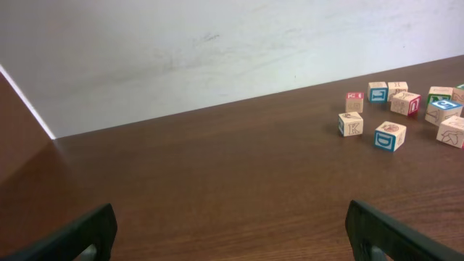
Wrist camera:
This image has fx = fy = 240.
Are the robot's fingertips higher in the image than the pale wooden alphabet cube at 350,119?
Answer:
No.
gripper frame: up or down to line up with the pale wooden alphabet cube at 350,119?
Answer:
down
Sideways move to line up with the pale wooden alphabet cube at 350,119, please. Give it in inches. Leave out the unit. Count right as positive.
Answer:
+7.7
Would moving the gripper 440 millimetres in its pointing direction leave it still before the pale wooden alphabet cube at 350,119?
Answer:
No.
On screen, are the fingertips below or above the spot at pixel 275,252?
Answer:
Above.
